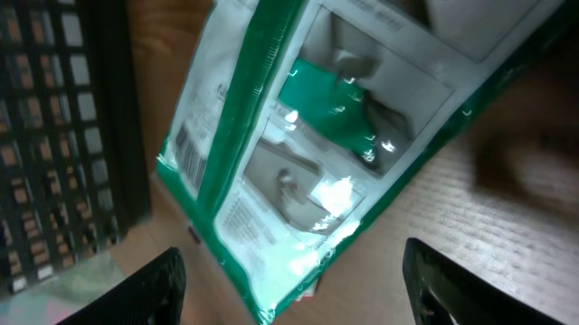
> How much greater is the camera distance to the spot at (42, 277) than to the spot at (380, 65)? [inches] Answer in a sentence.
The range offset of the spot at (42, 277) beyond the spot at (380, 65) is 9.2 in.
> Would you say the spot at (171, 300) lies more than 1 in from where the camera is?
yes
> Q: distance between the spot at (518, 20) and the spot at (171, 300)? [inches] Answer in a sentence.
The spot at (518, 20) and the spot at (171, 300) sit about 4.5 in from each other.
